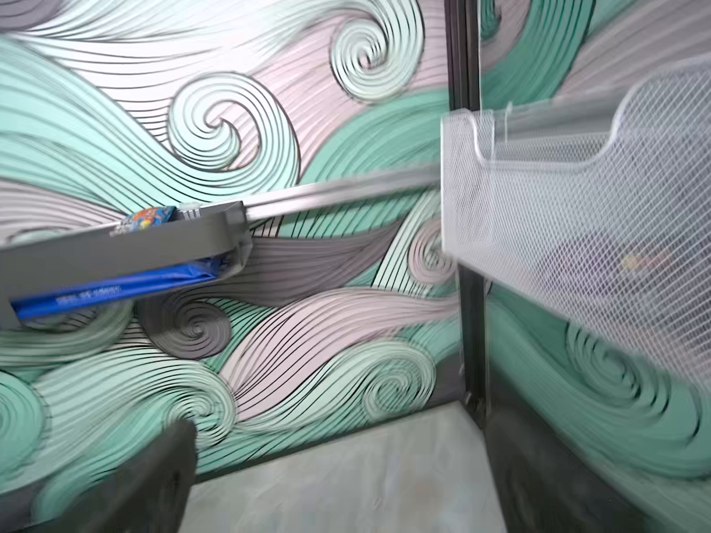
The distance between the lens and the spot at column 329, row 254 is 46 cm.
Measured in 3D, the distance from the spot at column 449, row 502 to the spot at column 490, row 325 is 24 cm.
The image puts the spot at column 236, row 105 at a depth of 37 cm.
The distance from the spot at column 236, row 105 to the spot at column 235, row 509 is 52 cm.
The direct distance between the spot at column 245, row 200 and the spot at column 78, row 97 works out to 23 cm.
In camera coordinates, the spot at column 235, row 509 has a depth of 42 cm.
